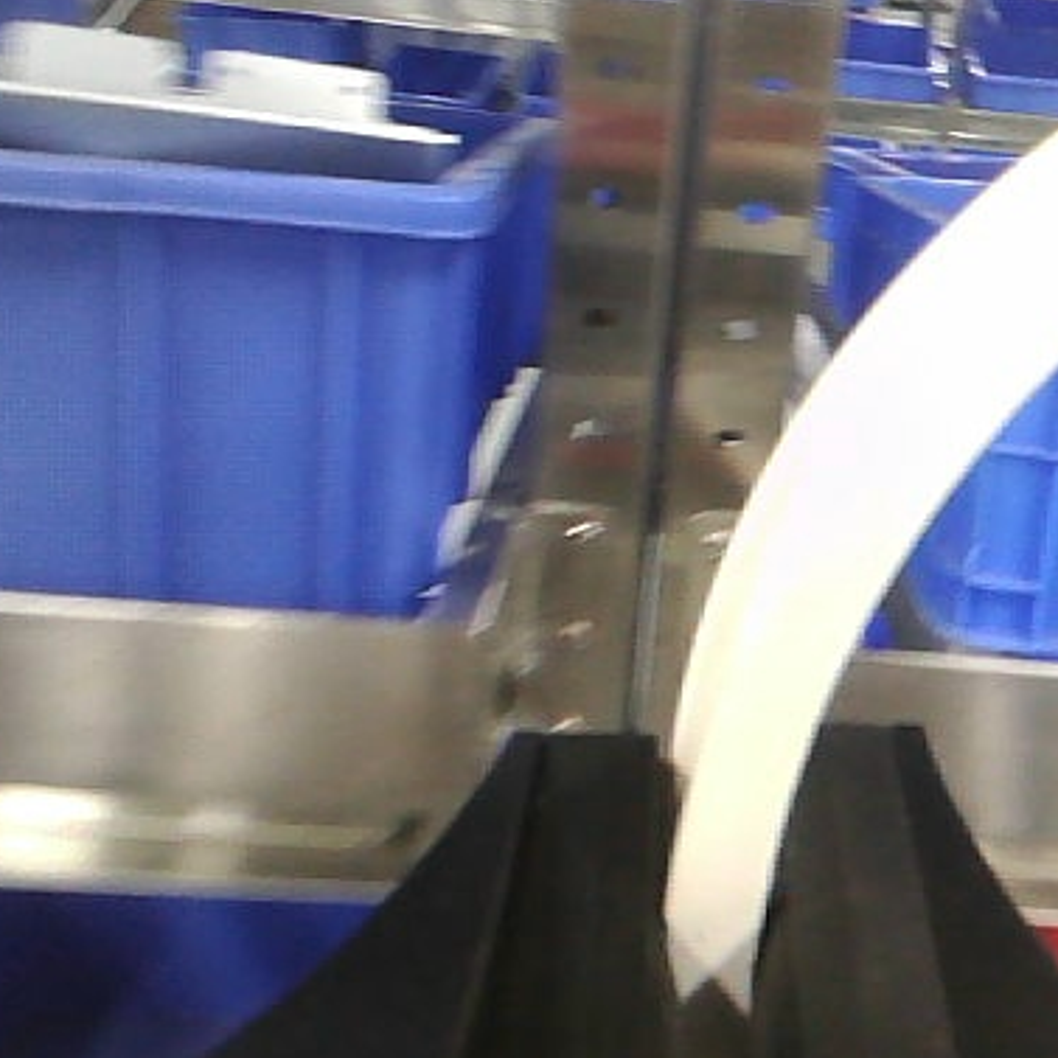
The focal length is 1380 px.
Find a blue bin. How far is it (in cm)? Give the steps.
Pixel: (119, 377)
Endpoints: (186, 166), (186, 599)
Size in pixels = 599 - 166 = 433 px
Actual size ≈ 15.1 cm
Distance from the camera = focal length * actual size / size in pixels = 1380 * 15.1 / 433 = 48.1 cm
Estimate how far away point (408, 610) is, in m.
0.504
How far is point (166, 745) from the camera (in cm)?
48.0
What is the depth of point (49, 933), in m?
0.947
